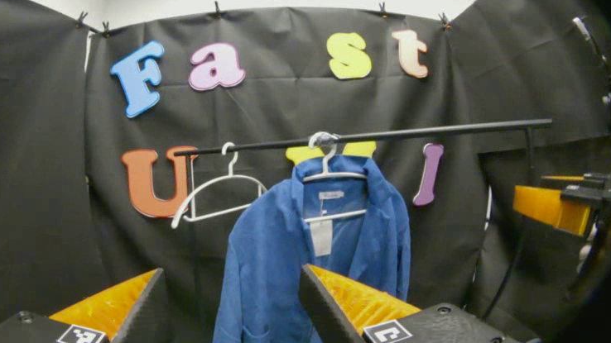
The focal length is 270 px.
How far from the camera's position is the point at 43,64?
0.490 meters

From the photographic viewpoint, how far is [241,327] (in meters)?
0.466

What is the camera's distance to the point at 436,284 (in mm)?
971

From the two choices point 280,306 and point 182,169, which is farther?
point 182,169

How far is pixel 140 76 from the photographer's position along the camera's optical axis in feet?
2.606

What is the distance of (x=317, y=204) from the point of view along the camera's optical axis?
1.719 feet

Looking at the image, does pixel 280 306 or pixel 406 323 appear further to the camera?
pixel 280 306

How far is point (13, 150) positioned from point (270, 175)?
0.856 meters

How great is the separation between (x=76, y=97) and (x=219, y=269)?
936 mm

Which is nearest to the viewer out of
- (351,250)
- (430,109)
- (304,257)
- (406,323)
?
(406,323)

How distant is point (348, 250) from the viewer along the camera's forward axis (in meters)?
0.564

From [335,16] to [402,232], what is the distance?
3.150 feet

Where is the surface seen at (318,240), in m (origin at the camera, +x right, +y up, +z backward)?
(0.032, -0.158, -0.528)

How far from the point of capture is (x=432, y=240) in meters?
0.987

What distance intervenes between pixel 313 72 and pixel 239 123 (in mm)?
355

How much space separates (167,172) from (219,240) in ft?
1.117

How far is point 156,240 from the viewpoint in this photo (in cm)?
83.7

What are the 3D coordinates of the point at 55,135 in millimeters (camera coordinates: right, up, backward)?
(-822, 128, -581)

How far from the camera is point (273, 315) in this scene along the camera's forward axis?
0.471 metres

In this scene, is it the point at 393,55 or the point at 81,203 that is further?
the point at 393,55

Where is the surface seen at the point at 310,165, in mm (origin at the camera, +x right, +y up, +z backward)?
(11, 12, -500)

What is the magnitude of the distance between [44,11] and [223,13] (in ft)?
2.467

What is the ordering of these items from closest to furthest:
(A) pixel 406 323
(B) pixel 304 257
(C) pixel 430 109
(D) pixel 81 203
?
(A) pixel 406 323 < (B) pixel 304 257 < (D) pixel 81 203 < (C) pixel 430 109
